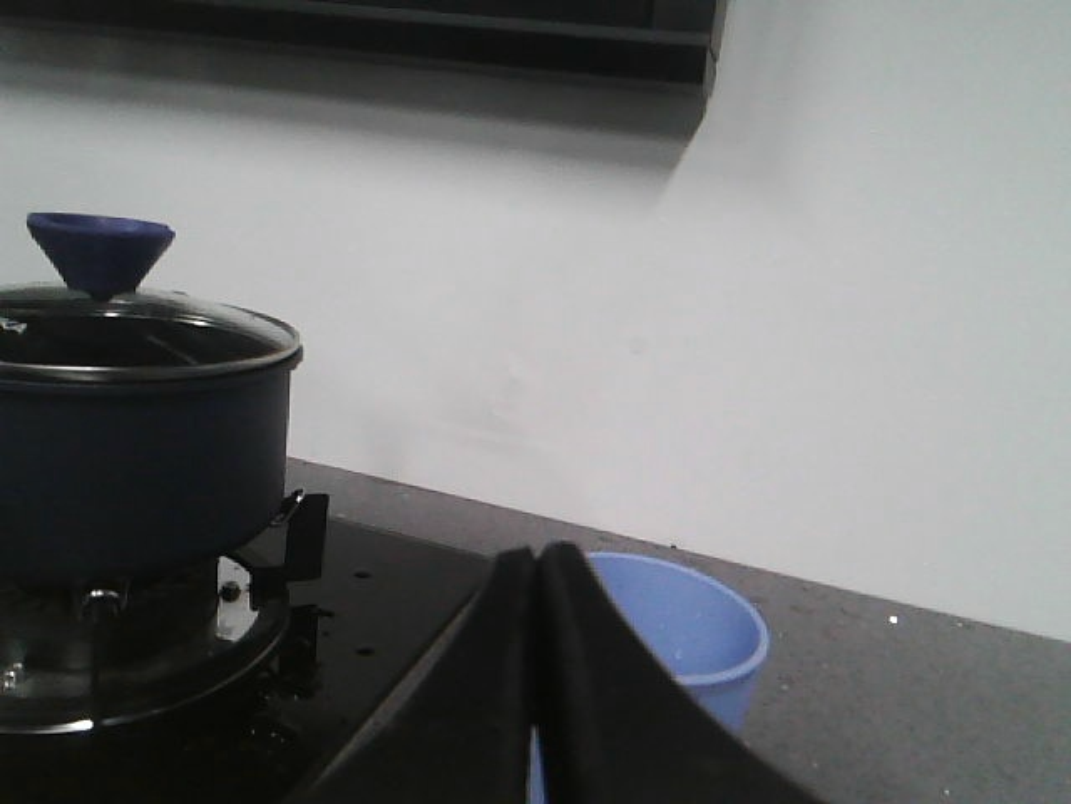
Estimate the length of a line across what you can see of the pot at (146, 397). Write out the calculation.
True size ~ 15.6 cm
Edge pixels: (150, 223), (150, 573)
Size in pixels = 573 - 223 = 350 px
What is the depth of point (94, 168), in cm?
68.1
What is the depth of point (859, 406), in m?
0.545
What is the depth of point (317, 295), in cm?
64.4
